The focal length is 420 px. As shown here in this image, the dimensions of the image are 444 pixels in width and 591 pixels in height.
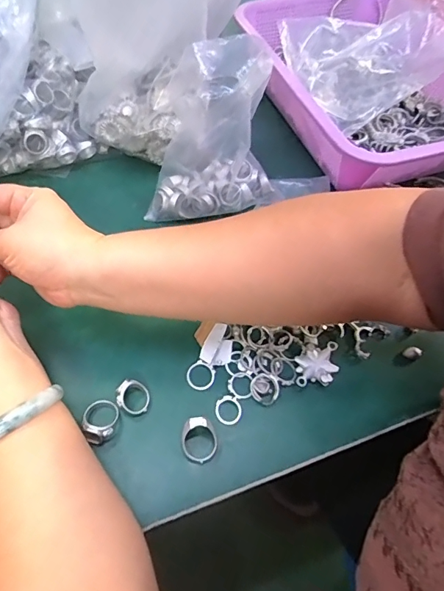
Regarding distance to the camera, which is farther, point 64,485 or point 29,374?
point 29,374

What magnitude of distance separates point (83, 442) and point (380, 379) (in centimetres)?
22.8

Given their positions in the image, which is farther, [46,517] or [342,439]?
[342,439]

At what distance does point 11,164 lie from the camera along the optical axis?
15.72 inches

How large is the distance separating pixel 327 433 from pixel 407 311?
0.107 metres

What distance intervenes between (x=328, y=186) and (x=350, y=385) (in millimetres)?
204

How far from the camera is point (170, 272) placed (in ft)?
0.874

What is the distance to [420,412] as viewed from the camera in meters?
0.342

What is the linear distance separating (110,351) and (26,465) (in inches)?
4.65

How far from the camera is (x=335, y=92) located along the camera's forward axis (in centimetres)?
47.2

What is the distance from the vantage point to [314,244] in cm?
26.7

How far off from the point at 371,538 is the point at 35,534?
0.659 feet

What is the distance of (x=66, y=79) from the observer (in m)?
0.418

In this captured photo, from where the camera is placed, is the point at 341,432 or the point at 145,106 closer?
the point at 341,432

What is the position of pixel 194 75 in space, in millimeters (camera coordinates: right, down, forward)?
(-24, -192, 344)

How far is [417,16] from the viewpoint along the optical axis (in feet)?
1.322

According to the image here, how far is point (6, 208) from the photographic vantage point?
0.923 ft

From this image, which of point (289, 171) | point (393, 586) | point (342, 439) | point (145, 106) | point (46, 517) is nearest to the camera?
point (46, 517)

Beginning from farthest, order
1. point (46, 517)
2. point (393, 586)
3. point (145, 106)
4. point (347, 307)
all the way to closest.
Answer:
point (145, 106), point (347, 307), point (393, 586), point (46, 517)

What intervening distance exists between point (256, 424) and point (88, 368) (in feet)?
0.445

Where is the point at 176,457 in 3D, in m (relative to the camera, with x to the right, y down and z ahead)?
(-0.034, 0.114, 0.309)

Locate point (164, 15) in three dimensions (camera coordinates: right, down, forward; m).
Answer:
(-0.045, -0.219, 0.300)

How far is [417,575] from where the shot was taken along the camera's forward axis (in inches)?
9.27
